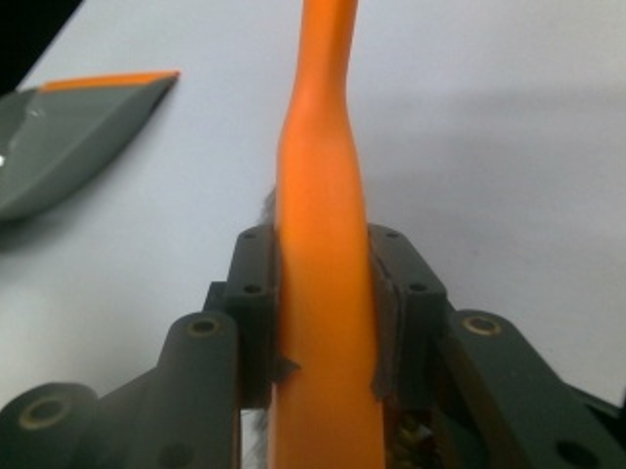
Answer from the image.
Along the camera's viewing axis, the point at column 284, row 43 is 248 millimetres out.
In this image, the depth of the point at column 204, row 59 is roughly 279 millimetres.
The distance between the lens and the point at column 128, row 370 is 181 millimetres.
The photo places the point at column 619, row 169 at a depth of 141 millimetres.
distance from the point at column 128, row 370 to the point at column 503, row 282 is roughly 154 millimetres
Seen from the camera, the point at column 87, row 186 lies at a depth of 264 millimetres.
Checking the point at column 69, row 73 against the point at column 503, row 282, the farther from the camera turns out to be the point at column 69, row 73.
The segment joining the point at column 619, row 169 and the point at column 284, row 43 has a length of 181 millimetres.
